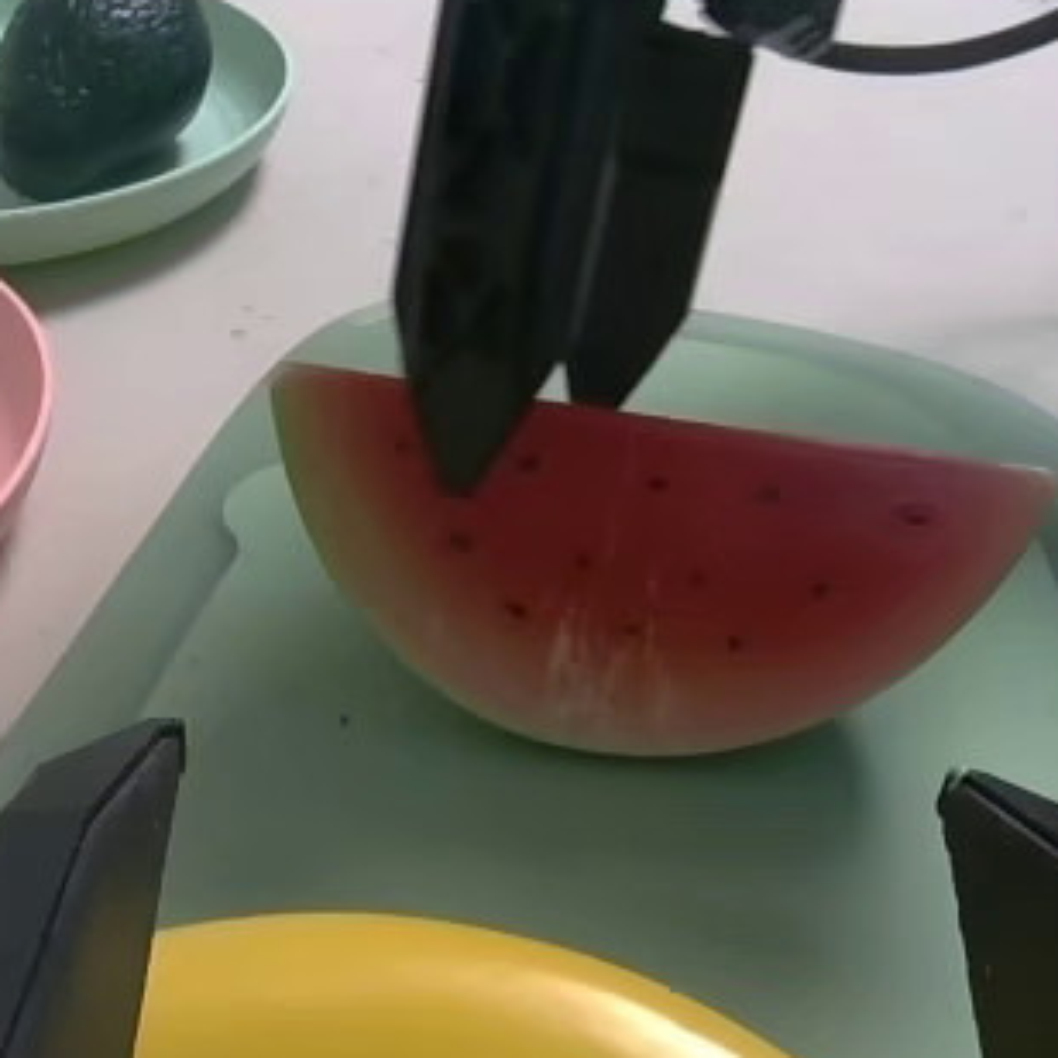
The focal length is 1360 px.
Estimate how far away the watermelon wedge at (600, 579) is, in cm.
22.9
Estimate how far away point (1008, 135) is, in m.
0.463
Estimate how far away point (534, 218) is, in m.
0.195
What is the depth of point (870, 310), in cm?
37.8
